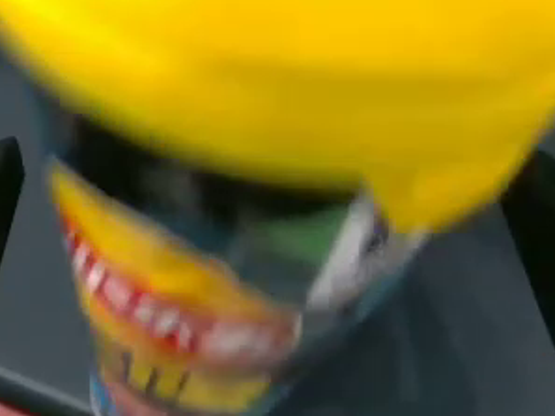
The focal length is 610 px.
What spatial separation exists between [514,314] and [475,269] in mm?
25

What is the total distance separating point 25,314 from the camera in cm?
23.7

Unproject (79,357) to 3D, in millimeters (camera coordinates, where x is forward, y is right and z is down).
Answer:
(233, -76, 58)

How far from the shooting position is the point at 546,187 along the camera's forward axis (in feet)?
0.359

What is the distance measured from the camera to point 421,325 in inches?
10.75

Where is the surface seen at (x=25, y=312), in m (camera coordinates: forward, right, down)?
(0.238, -0.101, 0.042)

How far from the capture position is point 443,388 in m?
0.260

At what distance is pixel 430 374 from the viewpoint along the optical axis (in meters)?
0.262

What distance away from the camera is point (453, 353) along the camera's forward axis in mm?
270

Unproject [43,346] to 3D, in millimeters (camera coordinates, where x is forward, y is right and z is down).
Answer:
(233, -91, 54)

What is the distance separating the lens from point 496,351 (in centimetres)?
27.5

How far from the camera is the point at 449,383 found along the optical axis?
0.262 m

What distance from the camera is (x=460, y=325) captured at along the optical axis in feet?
0.912
